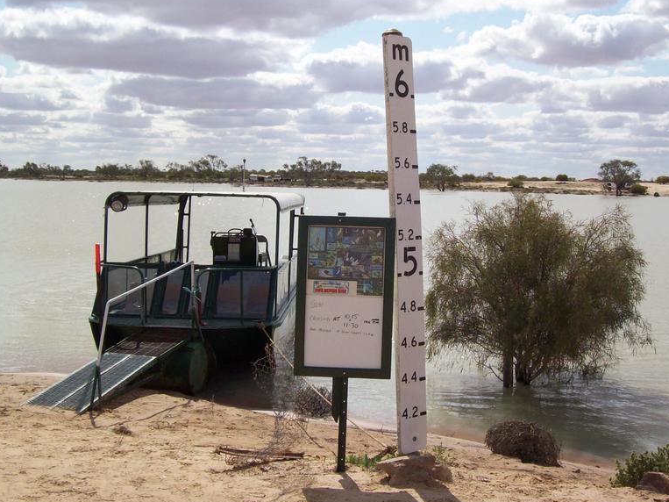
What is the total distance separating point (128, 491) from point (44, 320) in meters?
17.9

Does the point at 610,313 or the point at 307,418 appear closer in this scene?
the point at 307,418

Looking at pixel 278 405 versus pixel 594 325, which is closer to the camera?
pixel 278 405

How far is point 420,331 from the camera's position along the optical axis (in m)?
7.18

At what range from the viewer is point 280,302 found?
14509mm

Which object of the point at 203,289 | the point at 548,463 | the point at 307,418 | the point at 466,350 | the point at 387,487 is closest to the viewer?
the point at 387,487

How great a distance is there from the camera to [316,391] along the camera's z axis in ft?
38.8

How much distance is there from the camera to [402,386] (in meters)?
7.14

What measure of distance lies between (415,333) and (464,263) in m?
8.94

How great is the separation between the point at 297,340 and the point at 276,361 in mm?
6414

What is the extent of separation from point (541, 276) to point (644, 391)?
11.5 feet

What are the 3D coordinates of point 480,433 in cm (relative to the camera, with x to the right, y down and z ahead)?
(227, 285, 1276)

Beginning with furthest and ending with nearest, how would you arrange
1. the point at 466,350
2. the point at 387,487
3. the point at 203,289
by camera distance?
the point at 466,350 → the point at 203,289 → the point at 387,487

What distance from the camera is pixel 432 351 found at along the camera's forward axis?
53.3ft

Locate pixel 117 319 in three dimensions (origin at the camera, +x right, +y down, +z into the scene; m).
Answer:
(-3.47, 1.09, 13.30)

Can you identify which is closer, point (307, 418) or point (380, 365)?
point (380, 365)

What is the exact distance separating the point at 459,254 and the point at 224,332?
521 cm

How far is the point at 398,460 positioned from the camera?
22.2ft

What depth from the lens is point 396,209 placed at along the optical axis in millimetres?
7132

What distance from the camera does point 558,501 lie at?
6339 mm

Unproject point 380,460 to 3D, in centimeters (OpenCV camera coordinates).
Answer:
(43, 196, 770)

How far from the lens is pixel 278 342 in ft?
45.7

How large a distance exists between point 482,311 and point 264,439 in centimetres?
775
